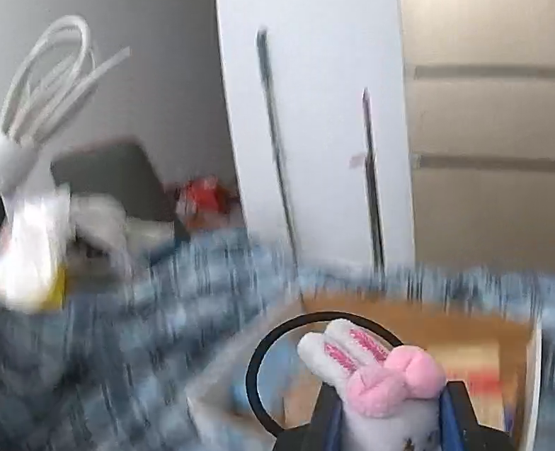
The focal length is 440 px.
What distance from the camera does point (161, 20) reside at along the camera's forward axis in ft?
9.979

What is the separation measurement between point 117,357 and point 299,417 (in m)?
0.219

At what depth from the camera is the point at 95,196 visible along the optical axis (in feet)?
3.553

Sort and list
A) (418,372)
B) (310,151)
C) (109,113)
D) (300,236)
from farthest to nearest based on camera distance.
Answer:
(109,113), (300,236), (310,151), (418,372)

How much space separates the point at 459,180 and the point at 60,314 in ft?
3.294

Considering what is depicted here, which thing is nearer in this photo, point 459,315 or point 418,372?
point 418,372

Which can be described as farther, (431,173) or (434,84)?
(431,173)

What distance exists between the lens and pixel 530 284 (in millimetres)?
413

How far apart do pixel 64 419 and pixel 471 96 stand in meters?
1.079

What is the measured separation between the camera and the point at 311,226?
1.977 m

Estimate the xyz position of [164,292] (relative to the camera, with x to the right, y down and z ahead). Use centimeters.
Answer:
(-14.2, 7.7, 52.3)

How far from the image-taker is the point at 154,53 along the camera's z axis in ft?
9.988

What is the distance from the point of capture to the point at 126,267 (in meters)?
0.568

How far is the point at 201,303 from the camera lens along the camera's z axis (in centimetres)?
49.6

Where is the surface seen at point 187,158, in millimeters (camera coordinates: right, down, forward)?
(-739, -541, 3468)

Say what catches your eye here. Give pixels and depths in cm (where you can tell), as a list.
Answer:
- cable [42,85]
- small white plush rabbit [382,410]: 9.4 cm
- open cardboard box [524,367]

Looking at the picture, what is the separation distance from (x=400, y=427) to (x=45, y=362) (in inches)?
16.26

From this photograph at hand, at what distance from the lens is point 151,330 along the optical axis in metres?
0.451
